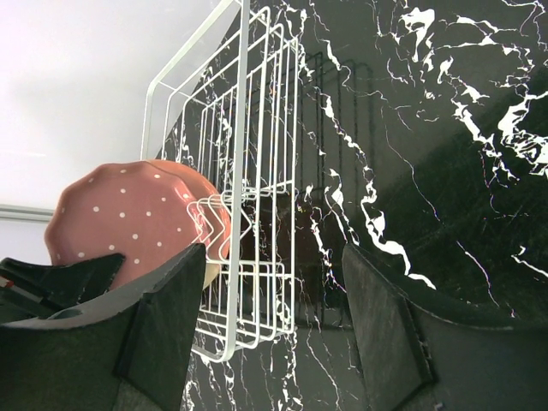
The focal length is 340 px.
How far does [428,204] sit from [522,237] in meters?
0.074

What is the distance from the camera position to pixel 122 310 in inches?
3.02

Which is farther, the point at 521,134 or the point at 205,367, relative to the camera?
the point at 205,367

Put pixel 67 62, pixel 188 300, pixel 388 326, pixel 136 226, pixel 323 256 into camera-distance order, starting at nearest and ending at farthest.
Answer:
pixel 388 326
pixel 188 300
pixel 323 256
pixel 136 226
pixel 67 62

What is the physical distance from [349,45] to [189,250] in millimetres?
346

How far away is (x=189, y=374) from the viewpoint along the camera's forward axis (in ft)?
1.920

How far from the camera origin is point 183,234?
458 mm

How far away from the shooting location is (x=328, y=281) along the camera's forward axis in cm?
36.8

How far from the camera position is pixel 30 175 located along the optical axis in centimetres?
80.0

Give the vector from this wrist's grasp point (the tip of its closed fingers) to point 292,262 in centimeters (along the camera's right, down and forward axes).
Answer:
(2.0, 4.6, 26.5)

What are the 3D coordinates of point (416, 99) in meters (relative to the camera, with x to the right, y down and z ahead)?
(0.130, -0.102, 0.311)

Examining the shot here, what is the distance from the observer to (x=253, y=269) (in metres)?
0.476

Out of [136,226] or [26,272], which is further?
[136,226]

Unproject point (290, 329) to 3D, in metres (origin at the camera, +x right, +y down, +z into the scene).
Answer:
(0.016, 0.144, 0.401)

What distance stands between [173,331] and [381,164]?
0.278 m

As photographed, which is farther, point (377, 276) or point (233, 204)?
point (233, 204)

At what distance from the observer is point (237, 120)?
33.3 centimetres

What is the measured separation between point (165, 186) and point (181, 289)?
0.371 meters

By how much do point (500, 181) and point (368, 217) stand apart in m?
0.120

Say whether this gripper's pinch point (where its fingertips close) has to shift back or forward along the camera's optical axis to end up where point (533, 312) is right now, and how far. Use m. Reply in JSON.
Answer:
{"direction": "forward", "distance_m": 0.075}

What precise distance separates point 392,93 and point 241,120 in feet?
0.503

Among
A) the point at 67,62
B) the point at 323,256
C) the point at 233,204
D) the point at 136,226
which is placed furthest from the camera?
the point at 67,62

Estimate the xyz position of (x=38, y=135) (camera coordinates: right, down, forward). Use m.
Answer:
(-0.515, -0.158, 0.713)

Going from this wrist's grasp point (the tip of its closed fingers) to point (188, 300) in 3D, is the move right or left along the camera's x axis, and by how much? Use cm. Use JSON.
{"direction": "left", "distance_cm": 3.0}

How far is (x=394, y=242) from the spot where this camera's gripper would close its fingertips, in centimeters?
19.7

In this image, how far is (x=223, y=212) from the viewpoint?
488mm

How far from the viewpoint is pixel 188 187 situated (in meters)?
0.473
